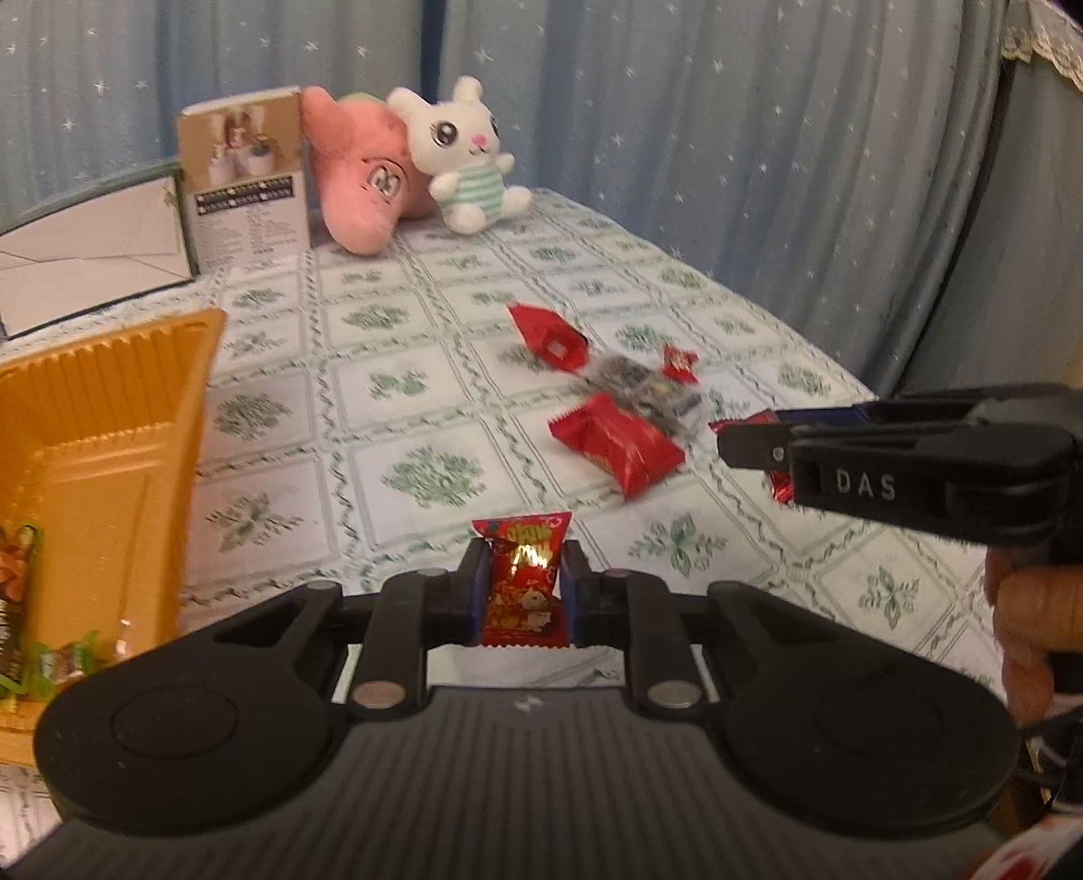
Choose right or left: where is the big red pack at (613, 444) relative to the pink plush at (363, 180) in the photo?
1. right
2. left
1
Looking at the gripper camera image, is the big red pack at (613, 444) wider than 0.05 meters?
1. Yes
2. No
2
The orange tray at (108, 434) is fixed in place. Closer to the camera or farther from it: which way does the white bunny toy at (468, 153) have to go to reach it?
1. closer
2. farther
1
what's the camera-frame offset from the white bunny toy at (468, 153) to the tiny red candy at (679, 363) (left/right, up/down, forward/back)?
1. 0.18 meters left; 0.26 meters down; 0.14 meters back
2. 0.18 meters right; 0.26 meters up; 0.14 meters back
3. 0.18 meters left; 0.26 meters up; 0.14 meters back
4. 0.18 meters right; 0.26 meters down; 0.14 meters back
4
Which is it in the photo: is the white bunny toy at (468, 153) up or down from the cloth at (420, 380)?
1. up
2. down
1
To get the pink plush at (363, 180) onto the orange tray at (108, 434), is the required image direction down or up?
1. up
2. down
2
Left or right: which way does the white bunny toy at (468, 153) travel to reach the orange tray at (108, 434) in this shot?
1. left
2. right
1
Going by the image alone, is the tiny red candy at (679, 363) on the right or the left of the cloth at (420, 380)?
1. right
2. left
1
